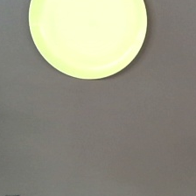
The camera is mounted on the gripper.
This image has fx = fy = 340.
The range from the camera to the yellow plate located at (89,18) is 541 mm.
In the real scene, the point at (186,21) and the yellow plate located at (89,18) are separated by 153 mm, point to point.
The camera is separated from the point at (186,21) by 517 mm.
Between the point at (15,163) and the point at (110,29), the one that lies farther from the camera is the point at (15,163).
